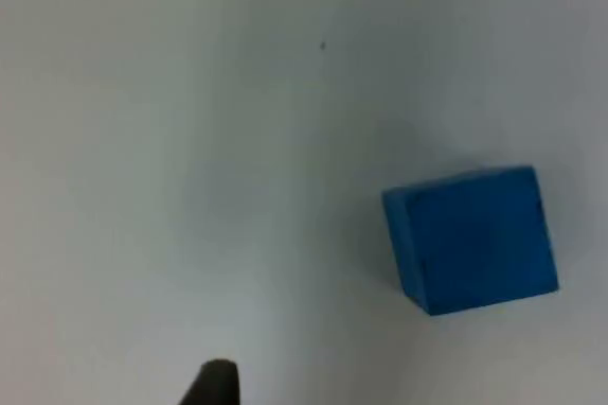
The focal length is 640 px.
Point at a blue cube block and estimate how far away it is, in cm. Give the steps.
Pixel: (470, 238)
Opposite edges: (396, 255), (546, 225)
Size in the image = sqrt((546 - 396)^2 + (255 - 225)^2) = 153 px
Physical size ≈ 6.0 cm
Depth = focal length * physical size / size in the image = 640 * 6.0 / 153 = 25.1 cm
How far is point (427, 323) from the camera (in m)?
0.29
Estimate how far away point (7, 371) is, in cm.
29.8
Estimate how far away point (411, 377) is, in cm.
29.3
